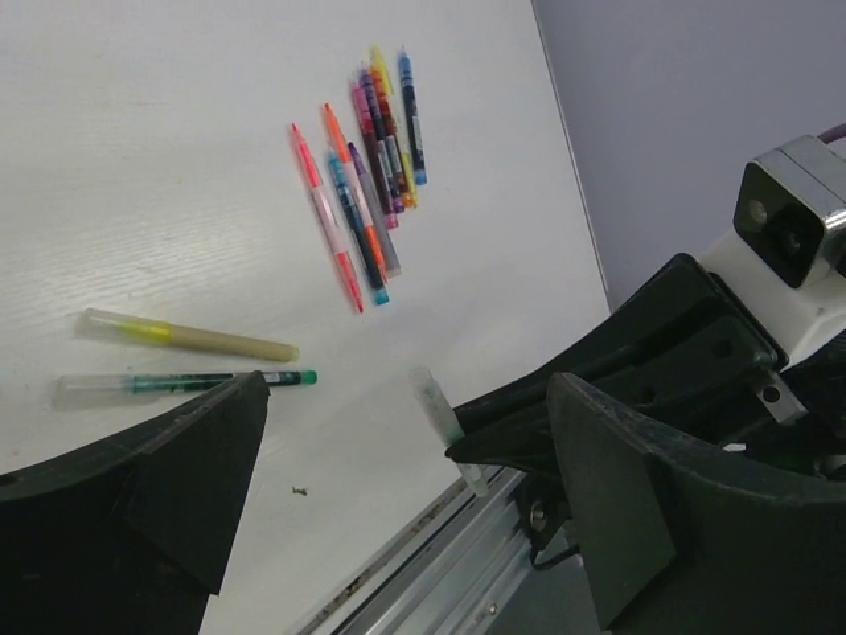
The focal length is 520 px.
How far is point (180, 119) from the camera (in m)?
0.293
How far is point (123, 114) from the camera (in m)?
0.271
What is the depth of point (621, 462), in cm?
9.4
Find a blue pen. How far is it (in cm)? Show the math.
Position in the image: (345, 195)
Edges: (330, 151), (383, 304)
Apparent size = √((383 − 330)² + (304 − 151)²) = 162 px
Actual size ≈ 11.7 cm
Distance from the camera = focal length × actual size ÷ apparent size = 520 × 11.7 ÷ 162 = 37.6 cm
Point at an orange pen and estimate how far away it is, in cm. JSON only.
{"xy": [336, 135], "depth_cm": 37.5}
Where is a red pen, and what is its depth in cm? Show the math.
Position in the image: (309, 171)
Edges: (292, 124), (361, 311)
Apparent size = √((361 − 292)² + (311 − 124)²) = 199 px
Actual size ≈ 13.6 cm
Distance from the camera = focal length × actual size ÷ apparent size = 520 × 13.6 ÷ 199 = 35.5 cm
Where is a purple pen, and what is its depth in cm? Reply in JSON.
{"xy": [391, 263], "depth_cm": 39.8}
